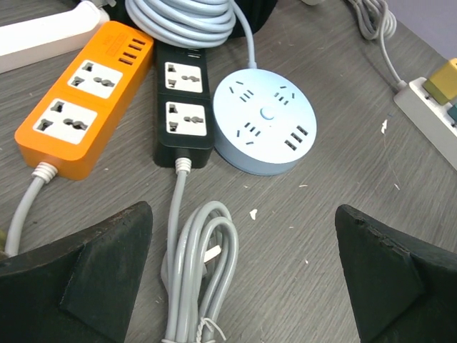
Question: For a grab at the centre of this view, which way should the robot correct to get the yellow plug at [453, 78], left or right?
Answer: right

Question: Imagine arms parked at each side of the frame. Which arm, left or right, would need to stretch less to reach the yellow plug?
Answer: right

